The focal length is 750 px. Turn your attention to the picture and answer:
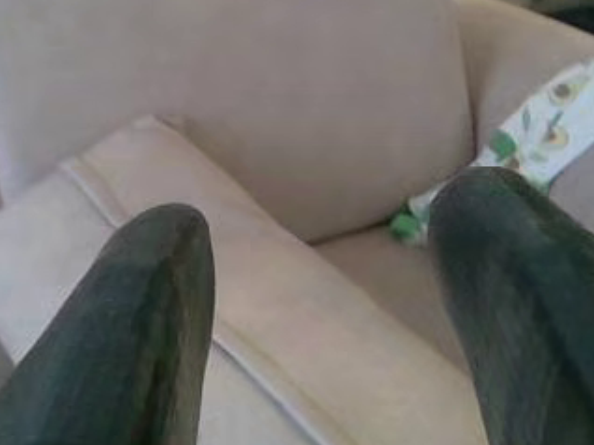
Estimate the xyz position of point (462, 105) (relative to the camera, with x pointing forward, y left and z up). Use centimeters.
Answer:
(93.4, -20.4, 14.5)

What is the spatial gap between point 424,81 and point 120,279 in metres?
0.869

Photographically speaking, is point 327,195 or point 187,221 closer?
point 187,221

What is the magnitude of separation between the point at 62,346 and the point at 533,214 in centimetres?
5.3

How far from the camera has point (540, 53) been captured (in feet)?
3.086

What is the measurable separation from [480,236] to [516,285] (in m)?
0.012

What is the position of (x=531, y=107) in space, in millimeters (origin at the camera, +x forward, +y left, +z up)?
(885, -273, 135)

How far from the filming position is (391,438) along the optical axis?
522mm

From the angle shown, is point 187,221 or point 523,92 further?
point 523,92

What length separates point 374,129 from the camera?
899mm

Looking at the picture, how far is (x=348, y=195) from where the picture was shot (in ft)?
2.981

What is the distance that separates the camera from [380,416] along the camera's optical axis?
0.533 m

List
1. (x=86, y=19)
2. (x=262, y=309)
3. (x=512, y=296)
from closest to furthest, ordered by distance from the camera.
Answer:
(x=512, y=296)
(x=262, y=309)
(x=86, y=19)

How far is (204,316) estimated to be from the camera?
9.2cm

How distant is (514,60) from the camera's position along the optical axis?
3.118 feet

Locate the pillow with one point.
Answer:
(215, 287)

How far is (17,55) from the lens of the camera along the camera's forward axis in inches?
29.78

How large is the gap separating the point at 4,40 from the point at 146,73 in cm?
15.3
